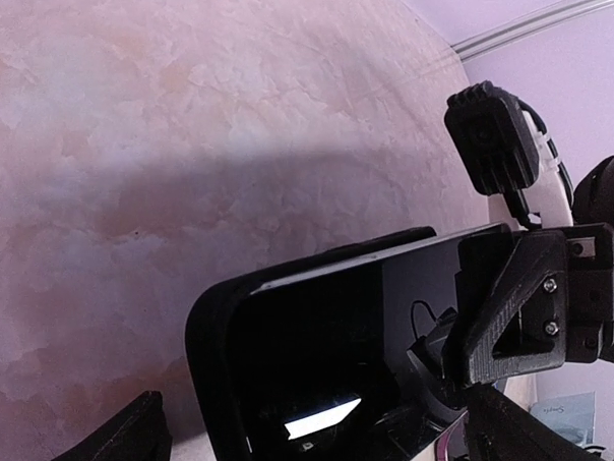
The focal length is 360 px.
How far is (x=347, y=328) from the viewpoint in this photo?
0.083 metres

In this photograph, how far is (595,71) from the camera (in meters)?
0.464

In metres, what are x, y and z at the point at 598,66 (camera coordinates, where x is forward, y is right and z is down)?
(0.457, 0.533, -0.304)

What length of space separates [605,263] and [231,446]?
0.177 metres

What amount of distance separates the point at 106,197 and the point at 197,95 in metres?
0.060

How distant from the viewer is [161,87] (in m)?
0.124

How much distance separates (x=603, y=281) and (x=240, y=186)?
0.174m

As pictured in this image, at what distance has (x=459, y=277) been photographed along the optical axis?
12.0 cm

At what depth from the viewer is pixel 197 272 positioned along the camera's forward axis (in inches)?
4.75

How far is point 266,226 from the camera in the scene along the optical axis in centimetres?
14.9

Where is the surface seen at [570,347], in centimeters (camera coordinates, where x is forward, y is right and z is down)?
(13.7, 13.0, 5.7)

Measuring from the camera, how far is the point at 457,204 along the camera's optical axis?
1.104 feet

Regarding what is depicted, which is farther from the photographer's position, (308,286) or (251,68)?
(251,68)

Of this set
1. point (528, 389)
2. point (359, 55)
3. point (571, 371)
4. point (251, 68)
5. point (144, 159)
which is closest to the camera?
point (144, 159)

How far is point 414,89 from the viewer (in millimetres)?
322

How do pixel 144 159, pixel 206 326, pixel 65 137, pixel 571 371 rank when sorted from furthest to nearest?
1. pixel 571 371
2. pixel 144 159
3. pixel 65 137
4. pixel 206 326

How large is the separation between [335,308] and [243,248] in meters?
0.064

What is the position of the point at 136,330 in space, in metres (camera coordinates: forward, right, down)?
(0.100, -0.053, 0.031)

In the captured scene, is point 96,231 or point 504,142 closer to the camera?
point 96,231

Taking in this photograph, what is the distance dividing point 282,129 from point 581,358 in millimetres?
188

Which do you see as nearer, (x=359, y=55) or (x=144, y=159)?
(x=144, y=159)

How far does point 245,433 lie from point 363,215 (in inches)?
6.04

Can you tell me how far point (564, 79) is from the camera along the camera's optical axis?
20.02 inches
